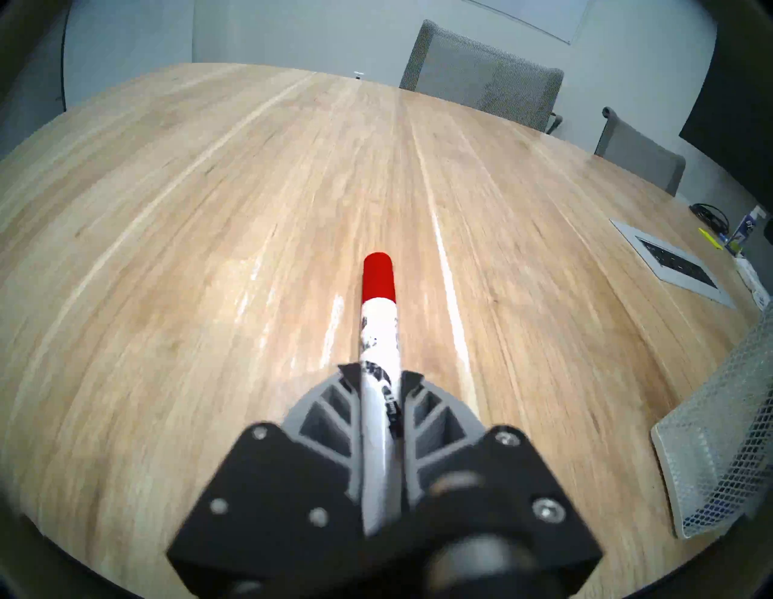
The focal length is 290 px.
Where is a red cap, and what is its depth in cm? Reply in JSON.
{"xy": [376, 271], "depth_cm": 15.7}
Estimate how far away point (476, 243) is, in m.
0.225
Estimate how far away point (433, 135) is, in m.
0.407
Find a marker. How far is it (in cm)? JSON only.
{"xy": [379, 352], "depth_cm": 11.7}
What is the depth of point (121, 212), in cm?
16.1
